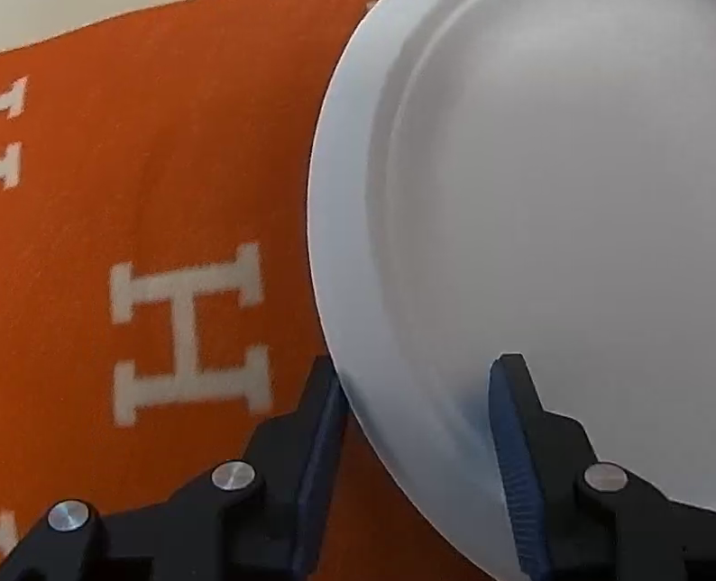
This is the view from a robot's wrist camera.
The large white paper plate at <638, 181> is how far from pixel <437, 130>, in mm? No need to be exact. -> roughly 59 mm
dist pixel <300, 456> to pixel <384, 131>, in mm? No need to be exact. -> roughly 81 mm
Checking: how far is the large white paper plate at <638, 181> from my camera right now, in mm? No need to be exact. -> roughly 140 mm
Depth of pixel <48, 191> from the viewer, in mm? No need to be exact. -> roughly 157 mm
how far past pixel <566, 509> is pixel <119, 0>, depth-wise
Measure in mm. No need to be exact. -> roughly 99 mm
